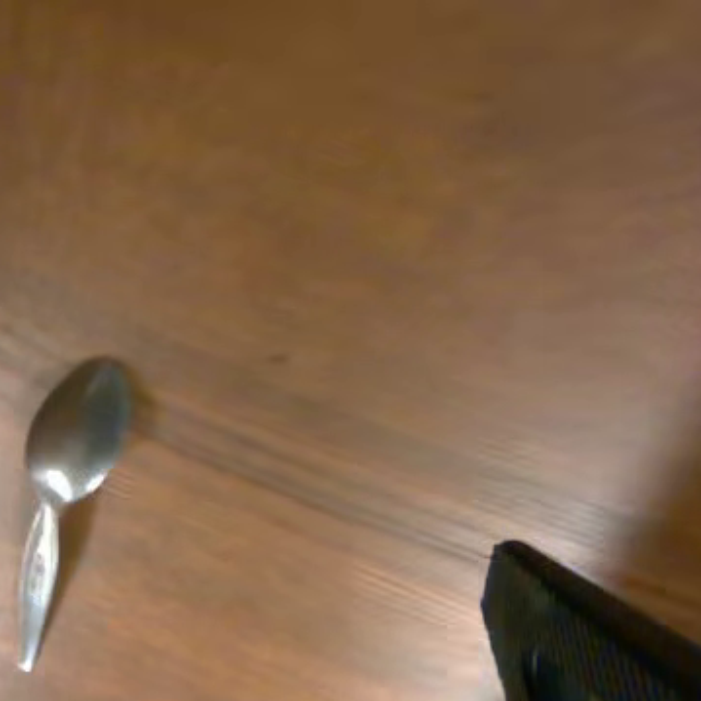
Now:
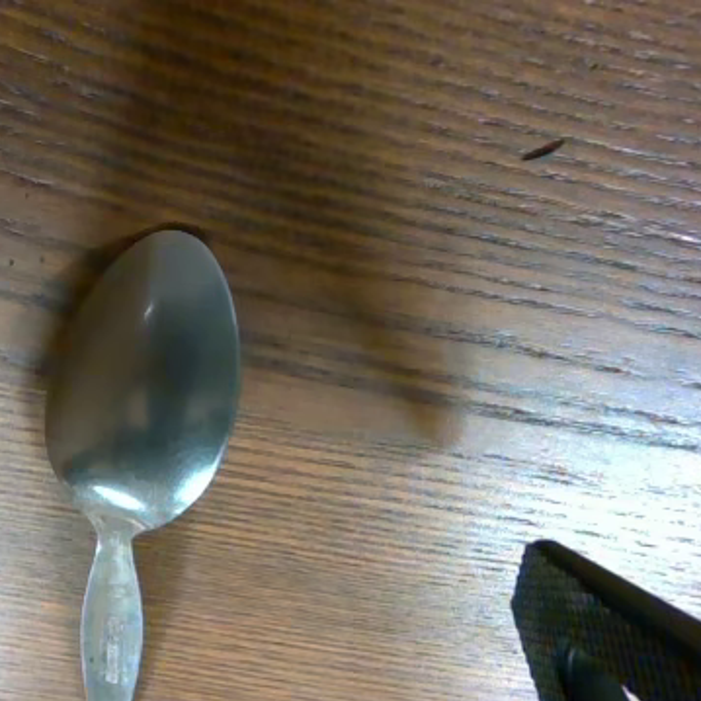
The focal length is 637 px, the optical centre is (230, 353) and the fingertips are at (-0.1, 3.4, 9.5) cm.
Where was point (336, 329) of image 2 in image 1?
[182, 423]
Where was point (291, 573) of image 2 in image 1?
[145, 557]
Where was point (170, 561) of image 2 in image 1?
[81, 534]
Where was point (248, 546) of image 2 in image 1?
[123, 534]
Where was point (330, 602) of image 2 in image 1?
[164, 580]
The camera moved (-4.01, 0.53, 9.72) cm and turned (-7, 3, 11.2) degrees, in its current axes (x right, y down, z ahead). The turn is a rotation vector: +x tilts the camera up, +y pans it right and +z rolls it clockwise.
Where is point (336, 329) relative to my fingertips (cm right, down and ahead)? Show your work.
Match in image 1: (182, 423)
Lens distortion: small
With the camera's turn undone = (182, 423) rotated by (7, -3, -11.2) degrees = (156, 357)
Parallax in x = 156 − 336 = -180 px
Pixels from centre = 156 − 230 = -74 px
Depth = (focal length × move right − pixels from centre × move ahead) / parallax = (637 × (-4.01) − (-74) × 9.72) / (-180) = (-2554.37 − (-719.28)) / (-180) = -1835.09 / (-180) = 10.2 cm
Right of the camera = (x − centre x) × depth / focal length = (336 − 230) × 10.2 / 637 = 1.7 cm
Down from the camera = (y − centre y) × depth / focal length = (329 − 353) × 10.2 / 637 = -0.4 cm
From the fingertips = (right, down, depth) − fingertips = (1.7, -0.4, 10.2) − (-0.1, 3.4, 9.5) = (1.8, -3.8, 0.7) cm
Between the fingers? no
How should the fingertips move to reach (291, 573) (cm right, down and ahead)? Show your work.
Match in image 1: (145, 557)
Lens distortion: small
With the camera's turn undone = (145, 557) rotated by (7, -3, -11.2) degrees = (147, 491)
Parallax in x = 147 − 291 = -144 px
Pixels from centre = 147 − 230 = -83 px
Depth = (focal length × move right − pixels from centre × move ahead) / parallax = (637 × (-4.01) − (-83) × 9.72) / (-144) = (-2554.37 − (-806.76)) / (-144) = -1747.61 / (-144) = 12.1 cm
Right of the camera = (x − centre x) × depth / focal length = (291 − 230) × 12.1 / 637 = 1.2 cm
Down from the camera = (y − centre y) × depth / focal length = (573 − 353) × 12.1 / 637 = 4.2 cm
From the fingertips = (right, down, depth) − fingertips = (1.2, 4.2, 12.1) − (-0.1, 3.4, 9.5) = (1.3, 0.8, 2.6) cm
Between the fingers? no
